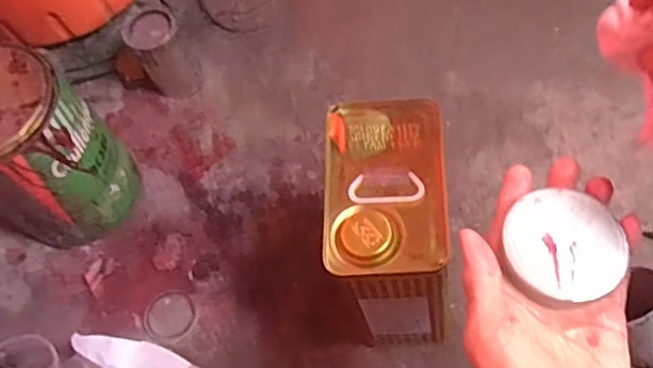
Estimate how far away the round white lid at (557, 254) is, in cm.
37.3
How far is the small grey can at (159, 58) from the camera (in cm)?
85.7
